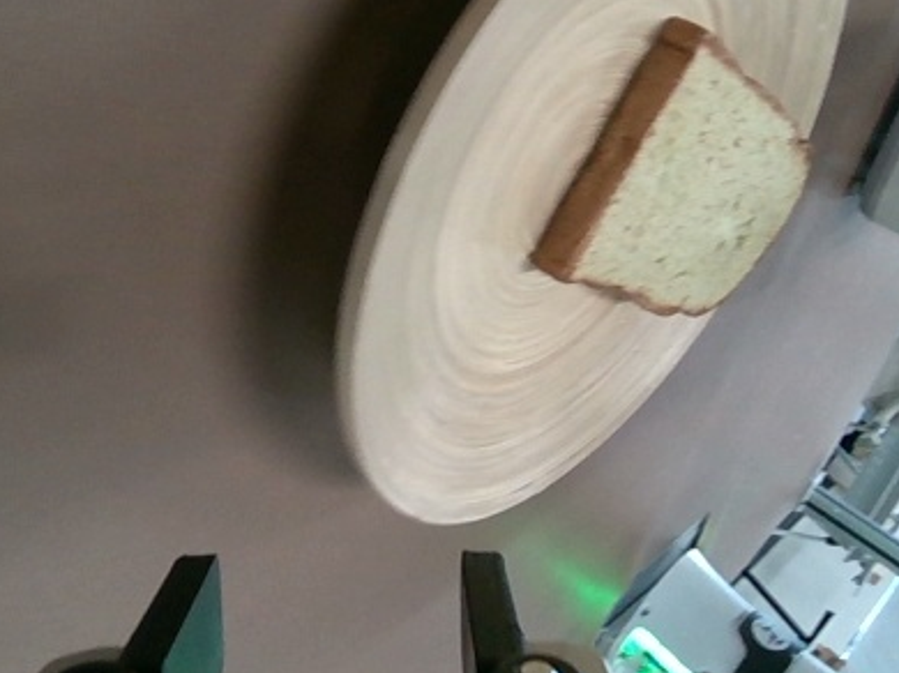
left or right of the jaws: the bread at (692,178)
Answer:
right
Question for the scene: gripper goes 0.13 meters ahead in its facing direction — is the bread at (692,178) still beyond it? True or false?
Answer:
True
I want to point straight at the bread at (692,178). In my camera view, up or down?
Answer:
up
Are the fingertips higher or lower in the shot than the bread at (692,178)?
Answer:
Lower
